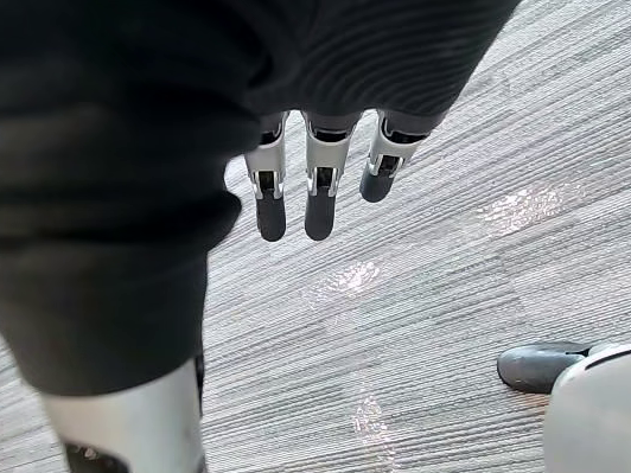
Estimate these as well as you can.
From the camera, how far is the grey striped carpet floor at 498,103 (millimeters)? Roughly is fine. Digits only.
Answer: 603
Distance of the spot at pixel 535,272 from the lens (millimeters)? Roughly is fine. Digits only.
Answer: 531
Which has more distance from the camera: the spot at pixel 358,453 or the spot at pixel 537,438?
Answer: spot at pixel 358,453
Is the spot at pixel 535,196 further away from the camera than the spot at pixel 10,14? (yes/no)
Answer: yes
